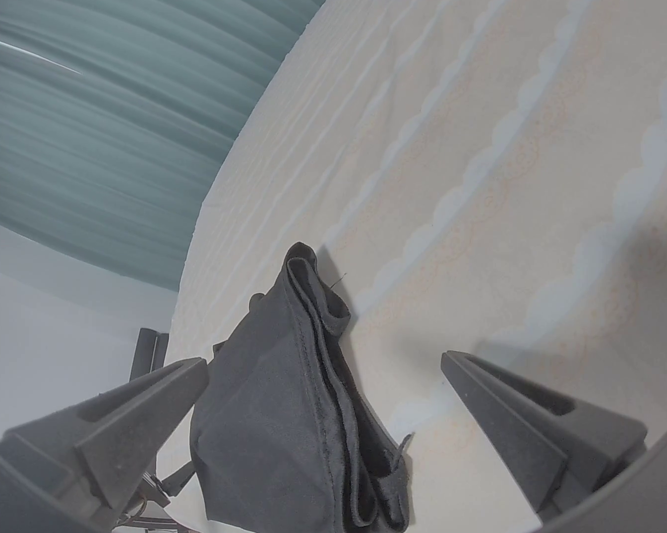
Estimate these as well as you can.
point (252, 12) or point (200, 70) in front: Point (252, 12)
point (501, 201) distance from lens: 5 inches
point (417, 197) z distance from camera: 6 inches
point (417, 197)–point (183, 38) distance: 64 inches
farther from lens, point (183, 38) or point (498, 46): Point (183, 38)
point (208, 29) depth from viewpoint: 36 inches
